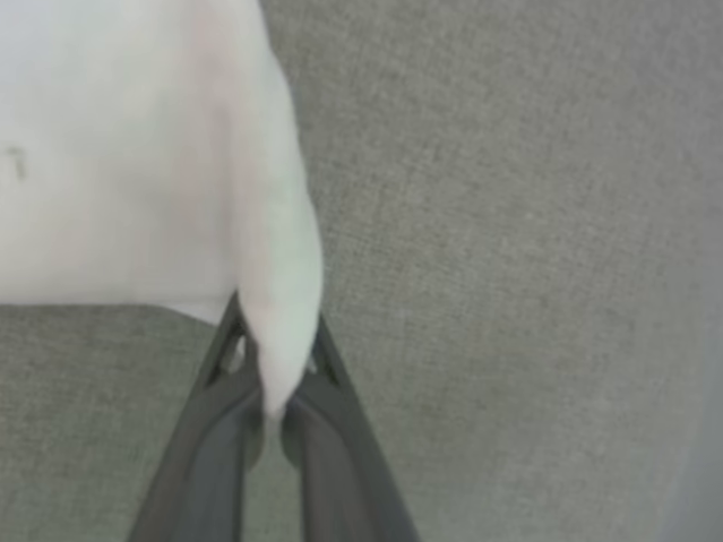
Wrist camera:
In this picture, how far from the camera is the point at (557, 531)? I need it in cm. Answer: roughly 19.7cm
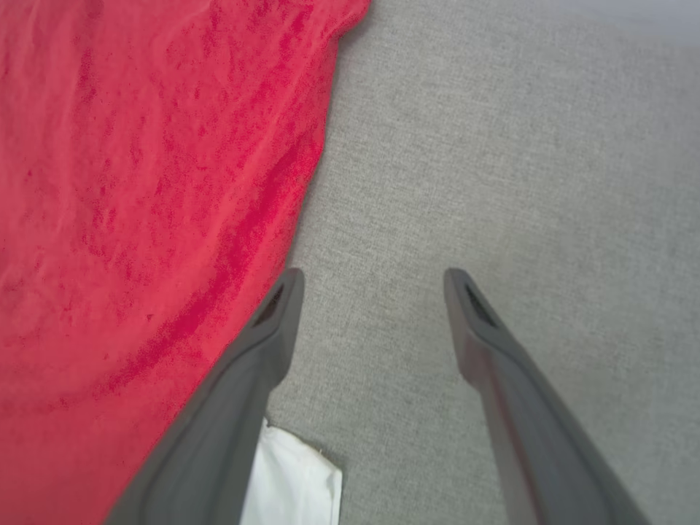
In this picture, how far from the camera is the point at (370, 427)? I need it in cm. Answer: roughly 19.3cm
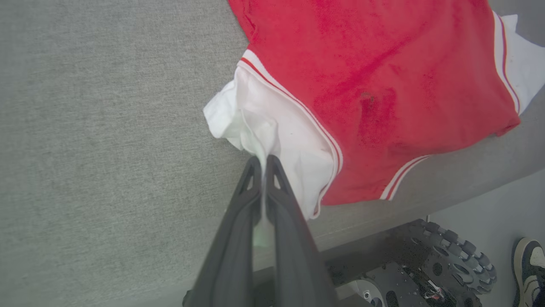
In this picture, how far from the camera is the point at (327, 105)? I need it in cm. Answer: roughly 17.7cm
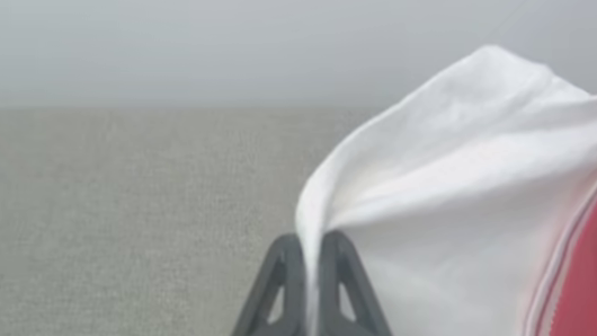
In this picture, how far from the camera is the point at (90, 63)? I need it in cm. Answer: roughly 67.2cm
